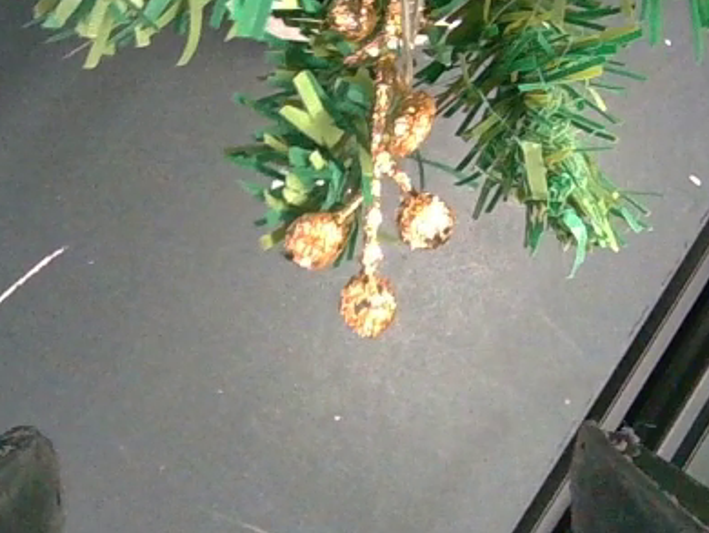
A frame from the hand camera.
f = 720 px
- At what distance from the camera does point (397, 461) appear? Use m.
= 0.289
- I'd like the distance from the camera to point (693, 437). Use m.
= 0.339
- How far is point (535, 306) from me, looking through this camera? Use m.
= 0.303
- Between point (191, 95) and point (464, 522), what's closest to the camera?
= point (191, 95)
